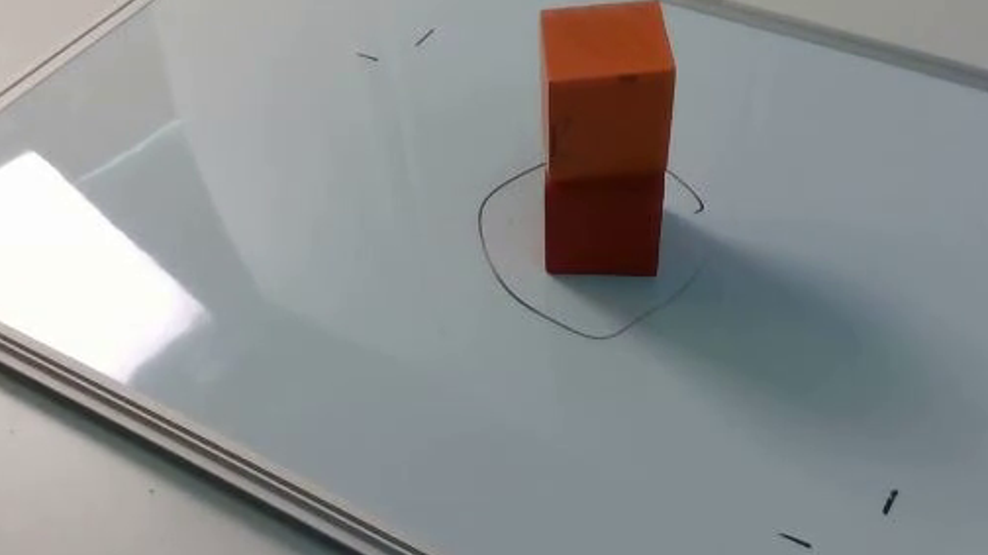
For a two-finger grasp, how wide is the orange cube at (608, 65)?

Approximately 4.9 cm

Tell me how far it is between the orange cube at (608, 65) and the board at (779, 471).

Approximately 16.9 cm

